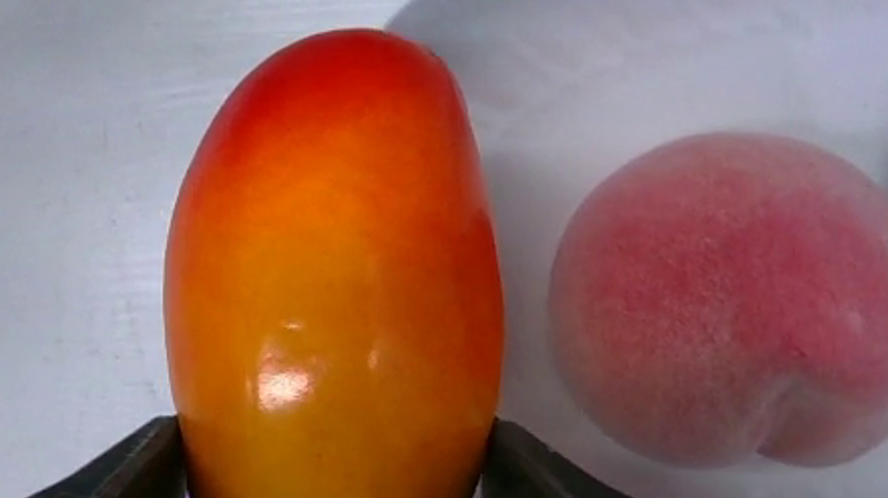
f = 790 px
Q1. Find the orange-red oval fruit and give the pixel.
A1. (336, 332)

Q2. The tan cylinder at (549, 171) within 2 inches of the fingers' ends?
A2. no tan cylinder in this image

